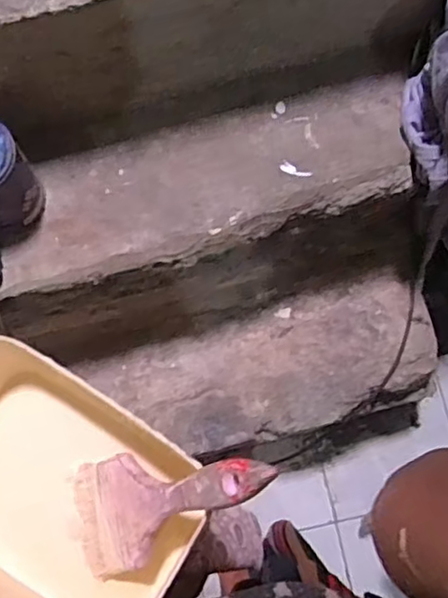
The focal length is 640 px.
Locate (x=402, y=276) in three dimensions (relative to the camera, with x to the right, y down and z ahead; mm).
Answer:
(335, -43, 1186)

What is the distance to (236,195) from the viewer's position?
906 mm

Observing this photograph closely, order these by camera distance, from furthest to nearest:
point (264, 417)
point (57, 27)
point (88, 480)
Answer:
point (264, 417) → point (57, 27) → point (88, 480)

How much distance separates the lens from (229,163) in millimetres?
928

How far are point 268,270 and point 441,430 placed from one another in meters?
0.58

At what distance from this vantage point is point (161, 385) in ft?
3.75

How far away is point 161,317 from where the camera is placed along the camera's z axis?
3.928 ft

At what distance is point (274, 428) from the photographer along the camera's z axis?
112.1 cm

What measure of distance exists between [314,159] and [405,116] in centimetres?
14.7

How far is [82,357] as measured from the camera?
46.60 inches

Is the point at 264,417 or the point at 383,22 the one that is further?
the point at 264,417

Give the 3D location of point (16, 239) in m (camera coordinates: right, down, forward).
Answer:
(-0.284, -0.081, 0.877)

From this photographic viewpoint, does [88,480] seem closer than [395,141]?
Yes

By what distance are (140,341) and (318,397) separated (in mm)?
351

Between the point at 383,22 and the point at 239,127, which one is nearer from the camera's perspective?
the point at 383,22

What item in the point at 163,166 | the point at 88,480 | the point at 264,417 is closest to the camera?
the point at 88,480

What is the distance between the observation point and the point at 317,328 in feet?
3.85

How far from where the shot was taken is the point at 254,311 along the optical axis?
47.17 inches

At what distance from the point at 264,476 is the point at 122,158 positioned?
2.262 ft

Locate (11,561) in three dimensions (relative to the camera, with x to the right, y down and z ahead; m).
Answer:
(-0.389, 0.480, 1.163)

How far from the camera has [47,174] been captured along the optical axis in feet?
3.04

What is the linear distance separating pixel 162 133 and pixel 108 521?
0.66m

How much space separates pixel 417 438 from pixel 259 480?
3.849 ft
